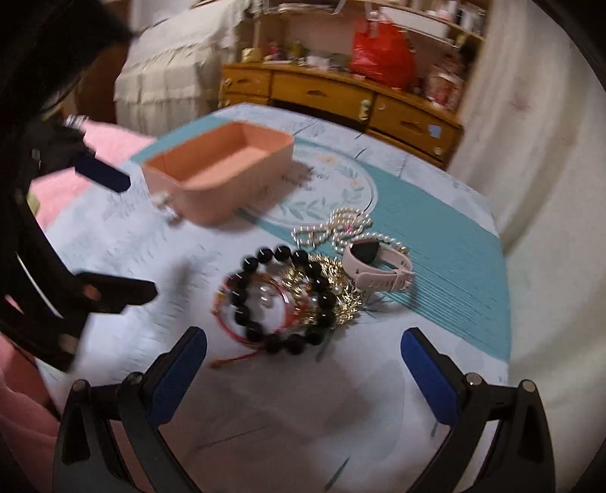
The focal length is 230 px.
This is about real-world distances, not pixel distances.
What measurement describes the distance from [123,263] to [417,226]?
0.35 metres

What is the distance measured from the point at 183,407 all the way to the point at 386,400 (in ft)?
0.50

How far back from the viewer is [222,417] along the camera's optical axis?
12.8 centimetres

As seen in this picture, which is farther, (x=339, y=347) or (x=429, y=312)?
(x=429, y=312)

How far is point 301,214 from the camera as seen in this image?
10.13 inches

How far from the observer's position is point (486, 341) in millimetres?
184

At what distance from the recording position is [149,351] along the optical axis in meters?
0.15

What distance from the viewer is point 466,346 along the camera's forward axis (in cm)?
17.9

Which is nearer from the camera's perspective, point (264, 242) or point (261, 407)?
point (261, 407)

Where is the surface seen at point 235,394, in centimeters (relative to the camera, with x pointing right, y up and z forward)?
(-4.8, -9.5, 14.0)

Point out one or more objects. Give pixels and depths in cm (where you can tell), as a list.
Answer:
- black bead bracelet (284, 300)
- peach tray (220, 175)
- pink watch (375, 269): 17.1 cm

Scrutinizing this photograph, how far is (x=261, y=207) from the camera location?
0.843 ft

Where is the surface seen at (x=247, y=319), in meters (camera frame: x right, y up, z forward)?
(-0.041, -0.043, 0.162)

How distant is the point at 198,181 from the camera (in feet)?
0.90

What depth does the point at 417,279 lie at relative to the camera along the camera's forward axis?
0.730 feet

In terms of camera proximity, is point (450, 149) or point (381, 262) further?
point (450, 149)

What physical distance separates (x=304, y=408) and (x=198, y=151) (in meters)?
0.33

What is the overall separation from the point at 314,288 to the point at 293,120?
1.398ft
